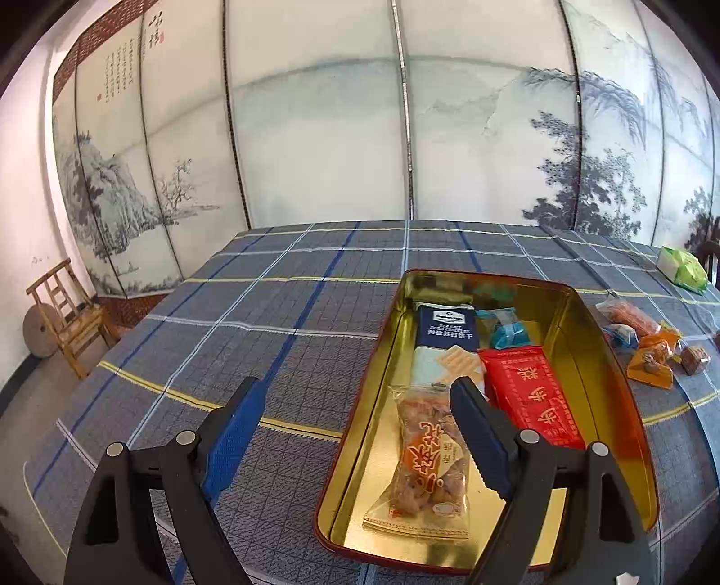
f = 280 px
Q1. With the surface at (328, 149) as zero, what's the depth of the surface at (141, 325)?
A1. about -13.2 inches

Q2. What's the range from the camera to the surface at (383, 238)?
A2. about 19.0 inches

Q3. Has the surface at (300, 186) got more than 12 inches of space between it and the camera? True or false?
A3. true

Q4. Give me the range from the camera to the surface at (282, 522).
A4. about 4.7 inches

